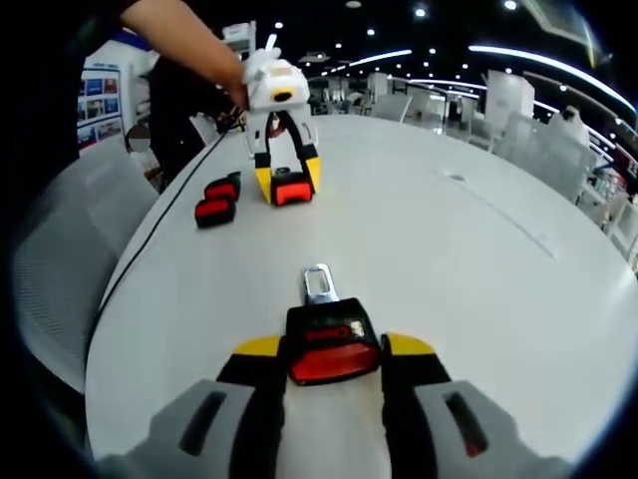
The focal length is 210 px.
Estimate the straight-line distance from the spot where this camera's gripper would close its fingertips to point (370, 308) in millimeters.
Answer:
38

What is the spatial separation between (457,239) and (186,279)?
284 mm

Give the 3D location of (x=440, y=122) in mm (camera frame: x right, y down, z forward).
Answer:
(3136, -3381, 4475)

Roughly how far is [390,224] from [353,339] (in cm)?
16.0

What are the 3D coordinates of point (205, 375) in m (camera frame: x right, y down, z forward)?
(-0.078, 0.085, 0.101)

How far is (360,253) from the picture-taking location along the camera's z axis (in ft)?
0.627

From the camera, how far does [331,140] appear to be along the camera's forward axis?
23.33 inches

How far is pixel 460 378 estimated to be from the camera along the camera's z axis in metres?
0.095

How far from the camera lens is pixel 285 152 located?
495mm

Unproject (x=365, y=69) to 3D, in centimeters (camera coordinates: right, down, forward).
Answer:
(113.6, -510.7, 448.2)

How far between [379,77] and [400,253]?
6.465 metres

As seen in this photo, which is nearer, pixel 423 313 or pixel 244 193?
pixel 423 313

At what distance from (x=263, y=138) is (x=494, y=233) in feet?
1.087

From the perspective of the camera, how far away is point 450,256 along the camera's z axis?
18.4 cm

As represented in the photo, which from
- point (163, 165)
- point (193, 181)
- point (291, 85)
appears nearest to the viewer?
point (291, 85)

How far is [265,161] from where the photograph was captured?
251 mm

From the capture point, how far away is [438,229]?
8.67 inches

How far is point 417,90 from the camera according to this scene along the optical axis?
14.391 ft

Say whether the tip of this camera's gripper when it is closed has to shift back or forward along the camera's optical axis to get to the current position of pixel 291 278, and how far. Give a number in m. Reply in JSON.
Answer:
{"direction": "forward", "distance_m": 0.044}

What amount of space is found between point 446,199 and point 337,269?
222 millimetres

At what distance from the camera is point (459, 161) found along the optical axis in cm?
47.3

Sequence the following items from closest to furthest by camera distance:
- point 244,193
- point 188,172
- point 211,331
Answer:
point 211,331, point 244,193, point 188,172

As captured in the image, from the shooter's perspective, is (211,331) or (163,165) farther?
(163,165)

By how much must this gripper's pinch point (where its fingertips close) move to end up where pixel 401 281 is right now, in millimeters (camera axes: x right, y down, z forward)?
(57, -32, 38)

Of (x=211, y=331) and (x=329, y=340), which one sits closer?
(x=329, y=340)

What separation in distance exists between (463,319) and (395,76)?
6802 millimetres

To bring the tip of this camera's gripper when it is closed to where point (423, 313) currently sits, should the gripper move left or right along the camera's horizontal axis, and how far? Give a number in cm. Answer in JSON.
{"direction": "right", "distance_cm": 6.7}
